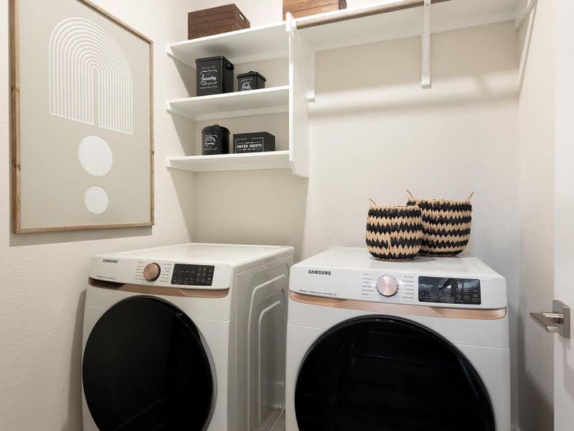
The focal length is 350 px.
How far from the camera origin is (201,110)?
2.04 m

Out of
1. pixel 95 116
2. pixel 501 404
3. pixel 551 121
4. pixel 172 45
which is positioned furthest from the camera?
pixel 172 45

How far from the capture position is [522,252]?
1.51 metres

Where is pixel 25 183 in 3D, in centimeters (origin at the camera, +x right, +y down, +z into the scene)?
(-91, -11, 123)

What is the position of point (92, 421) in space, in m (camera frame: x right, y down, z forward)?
(-0.74, 0.79, 1.35)

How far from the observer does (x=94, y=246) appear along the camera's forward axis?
1504 millimetres

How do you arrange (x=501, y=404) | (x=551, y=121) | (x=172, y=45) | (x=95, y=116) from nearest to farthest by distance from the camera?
(x=501, y=404)
(x=551, y=121)
(x=95, y=116)
(x=172, y=45)

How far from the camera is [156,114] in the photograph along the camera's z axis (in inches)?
72.2

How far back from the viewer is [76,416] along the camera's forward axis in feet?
4.70

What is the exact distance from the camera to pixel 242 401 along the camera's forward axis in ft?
4.18

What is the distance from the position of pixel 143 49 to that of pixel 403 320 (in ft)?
5.52

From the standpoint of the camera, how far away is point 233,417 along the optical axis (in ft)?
3.92

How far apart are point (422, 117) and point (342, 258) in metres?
0.86

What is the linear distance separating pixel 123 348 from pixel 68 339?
0.29 m

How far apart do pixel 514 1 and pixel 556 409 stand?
155 cm

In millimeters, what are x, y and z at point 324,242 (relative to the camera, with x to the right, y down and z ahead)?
(201, 144, 1876)

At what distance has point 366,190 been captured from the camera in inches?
70.7

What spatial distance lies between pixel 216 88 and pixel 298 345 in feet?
4.42

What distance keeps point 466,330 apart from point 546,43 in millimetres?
1017

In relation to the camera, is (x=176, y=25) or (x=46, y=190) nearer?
(x=46, y=190)

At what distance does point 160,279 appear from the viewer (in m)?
1.28

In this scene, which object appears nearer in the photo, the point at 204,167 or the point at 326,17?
the point at 326,17

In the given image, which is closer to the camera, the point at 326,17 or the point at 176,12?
the point at 326,17
